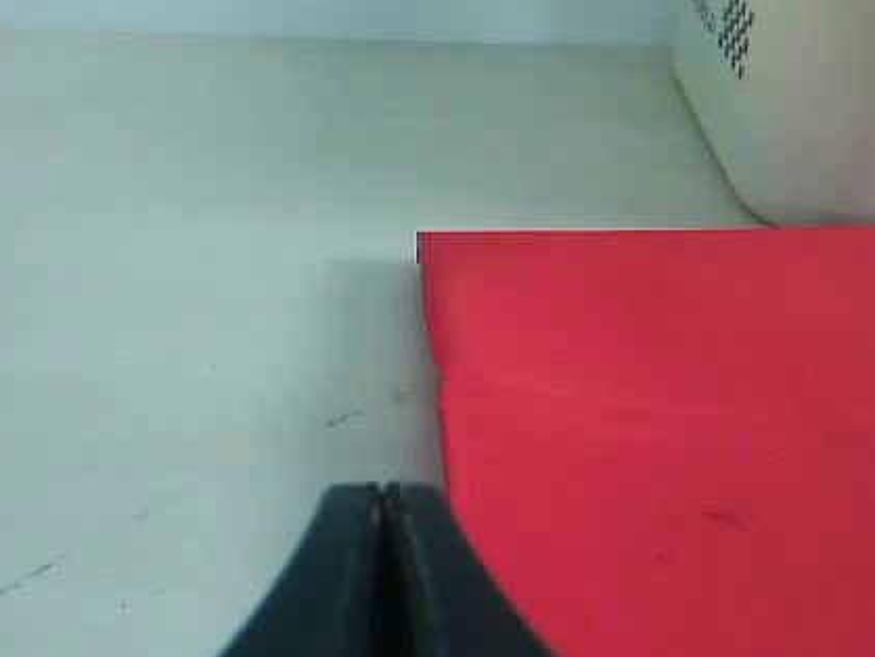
What is the fingertip distance to the red cloth located at <729, 482>? No need to be exact. Tell me briefly.
Answer:
Close to 259 millimeters.
